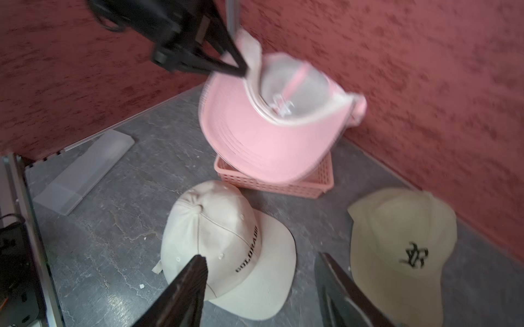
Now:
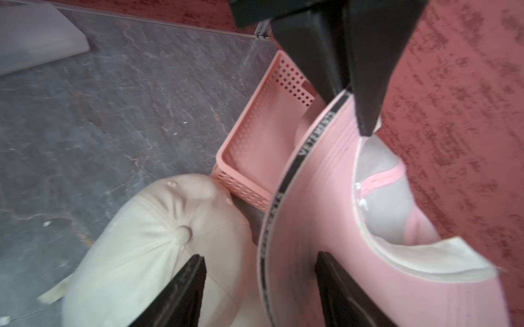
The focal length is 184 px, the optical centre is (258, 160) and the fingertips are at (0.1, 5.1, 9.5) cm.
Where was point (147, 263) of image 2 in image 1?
[185, 226]
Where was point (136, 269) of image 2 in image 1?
[181, 230]
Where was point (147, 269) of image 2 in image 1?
[185, 228]
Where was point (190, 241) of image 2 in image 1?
[202, 210]
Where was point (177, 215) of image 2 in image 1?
[194, 202]
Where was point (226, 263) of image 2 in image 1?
[228, 218]
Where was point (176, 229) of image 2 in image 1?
[194, 207]
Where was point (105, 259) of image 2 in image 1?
[168, 232]
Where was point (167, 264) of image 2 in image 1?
[194, 224]
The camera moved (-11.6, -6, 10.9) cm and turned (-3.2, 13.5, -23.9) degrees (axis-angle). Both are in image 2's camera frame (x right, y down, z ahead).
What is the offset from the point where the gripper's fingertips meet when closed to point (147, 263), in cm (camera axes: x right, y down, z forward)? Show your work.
Match in image 1: (185, 226)
Lens distortion: small
Without the rotation = (185, 226) rotated by (3.2, -13.5, 23.9) degrees = (109, 174)
Disparity in y = 174 - 263 = -89 px
Pixels from centre = 174 - 160 = 14 px
Depth = (focal length * move down - pixels from centre * move ahead) / disparity = (184 * (-6) - 14 * 10.9) / (-89) = (-1104 - 152.6) / (-89) = -1256.6 / (-89) = 14.1 cm
Right of the camera ~ -8.6 cm
Down from the camera ~ 7.4 cm
From the fingertips = (right, down, depth) - fingertips = (-8.6, 7.4, 14.1) - (0.1, 5.1, 9.5) = (-8.7, 2.3, 4.6) cm
Is that point where the fingertips would close? no
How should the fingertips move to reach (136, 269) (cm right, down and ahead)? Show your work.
Match in image 1: (181, 230)
Lens distortion: small
Without the rotation = (181, 230) rotated by (3.2, -13.5, 23.9) degrees = (102, 177)
Disparity in y = 177 - 269 = -92 px
Pixels from centre = 177 - 160 = 17 px
Depth = (focal length * move down - pixels from centre * move ahead) / disparity = (184 * (-6) - 17 * 10.9) / (-92) = (-1104 - 185.3) / (-92) = -1289.3 / (-92) = 14.0 cm
Right of the camera ~ -9.3 cm
Down from the camera ~ 7.9 cm
From the fingertips = (right, down, depth) - fingertips = (-9.3, 7.9, 14.0) - (0.1, 5.1, 9.5) = (-9.4, 2.8, 4.5) cm
Is that point where the fingertips would close? no
